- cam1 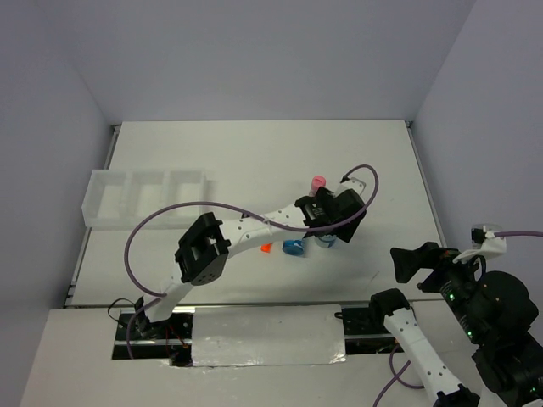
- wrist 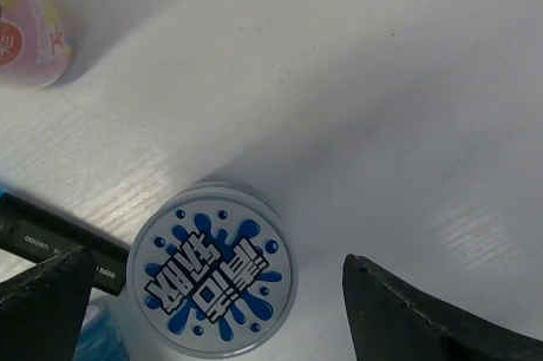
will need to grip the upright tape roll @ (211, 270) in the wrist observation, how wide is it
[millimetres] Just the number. 62
